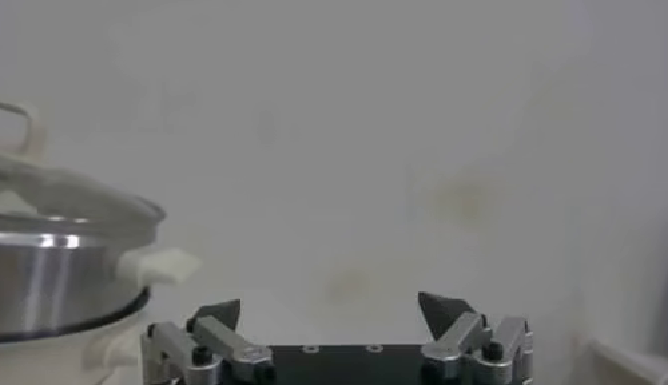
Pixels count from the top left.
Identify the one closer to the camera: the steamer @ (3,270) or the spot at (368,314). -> The steamer @ (3,270).
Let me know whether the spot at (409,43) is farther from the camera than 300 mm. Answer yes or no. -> Yes.
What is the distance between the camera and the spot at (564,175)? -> 706 mm.
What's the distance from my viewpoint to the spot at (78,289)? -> 269 mm.
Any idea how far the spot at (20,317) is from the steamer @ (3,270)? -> 31 mm.
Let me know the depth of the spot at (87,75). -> 680 mm.
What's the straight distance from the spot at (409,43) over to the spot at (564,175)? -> 319 mm.
